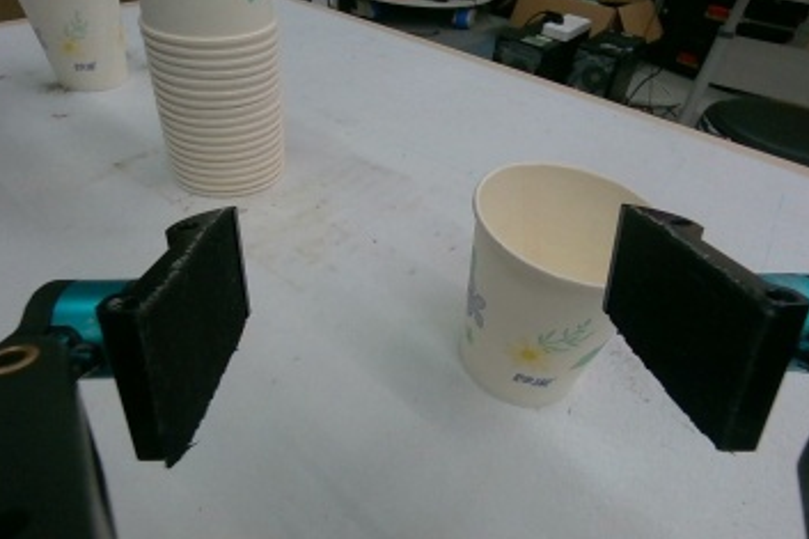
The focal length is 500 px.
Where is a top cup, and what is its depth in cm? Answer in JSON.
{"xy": [182, 12], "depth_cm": 23.6}
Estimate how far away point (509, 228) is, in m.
0.212
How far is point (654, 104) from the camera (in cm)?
196.2
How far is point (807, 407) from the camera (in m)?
0.221
